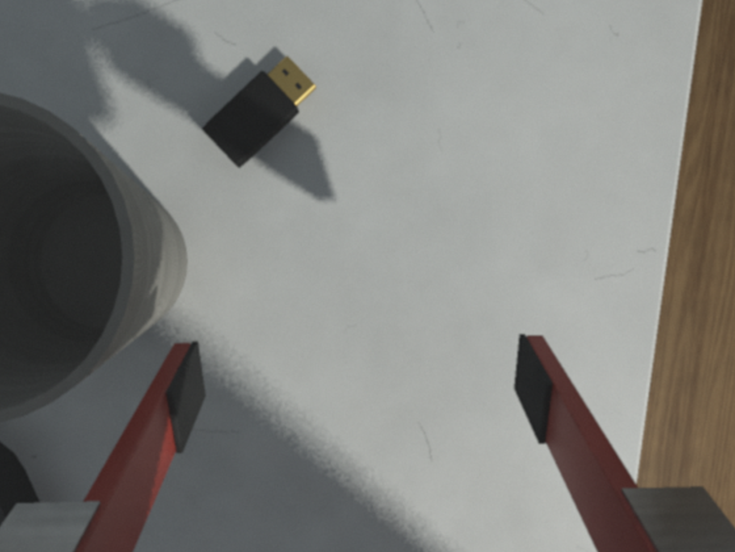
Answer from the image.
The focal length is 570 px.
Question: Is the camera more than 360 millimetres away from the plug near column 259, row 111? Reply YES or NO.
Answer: NO

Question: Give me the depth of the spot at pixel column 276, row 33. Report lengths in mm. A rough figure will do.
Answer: 227

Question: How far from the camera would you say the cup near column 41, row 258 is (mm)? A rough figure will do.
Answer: 224

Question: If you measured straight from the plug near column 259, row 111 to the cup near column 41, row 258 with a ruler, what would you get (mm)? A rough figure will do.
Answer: 103

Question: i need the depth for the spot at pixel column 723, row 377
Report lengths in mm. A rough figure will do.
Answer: 1166

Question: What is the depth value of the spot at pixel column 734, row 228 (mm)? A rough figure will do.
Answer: 1162

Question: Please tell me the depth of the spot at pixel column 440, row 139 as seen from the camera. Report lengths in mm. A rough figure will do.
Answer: 229

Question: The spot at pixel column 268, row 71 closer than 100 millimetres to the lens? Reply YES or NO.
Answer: NO

